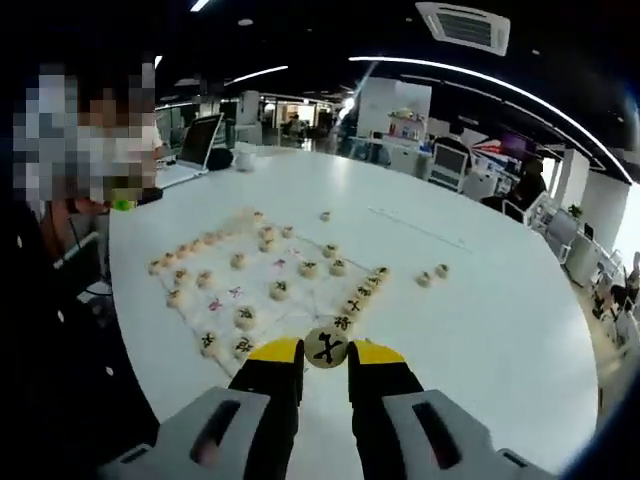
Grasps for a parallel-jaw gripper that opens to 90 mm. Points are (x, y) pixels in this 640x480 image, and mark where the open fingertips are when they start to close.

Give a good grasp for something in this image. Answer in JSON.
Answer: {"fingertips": [[191, 285], [220, 275]]}

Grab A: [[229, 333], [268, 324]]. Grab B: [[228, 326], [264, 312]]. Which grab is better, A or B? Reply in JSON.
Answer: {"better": "B", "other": "slips"}

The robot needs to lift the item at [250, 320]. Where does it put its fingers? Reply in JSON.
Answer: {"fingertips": [[227, 324], [265, 315]]}

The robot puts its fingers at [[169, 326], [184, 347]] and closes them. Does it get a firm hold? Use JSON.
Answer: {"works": false, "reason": "misses"}

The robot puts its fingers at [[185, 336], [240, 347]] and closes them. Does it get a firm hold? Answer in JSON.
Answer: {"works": false, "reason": "blocked"}

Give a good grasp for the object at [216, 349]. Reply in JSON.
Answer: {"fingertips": [[196, 338], [227, 352]]}

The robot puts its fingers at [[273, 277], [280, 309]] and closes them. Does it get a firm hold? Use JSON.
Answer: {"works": true}

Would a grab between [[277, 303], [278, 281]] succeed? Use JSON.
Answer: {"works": true}

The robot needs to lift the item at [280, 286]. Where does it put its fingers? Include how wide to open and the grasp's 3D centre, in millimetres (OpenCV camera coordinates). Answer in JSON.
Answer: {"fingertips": [[262, 292], [296, 291]], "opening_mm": 45, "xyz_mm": [-60, 66, 265]}

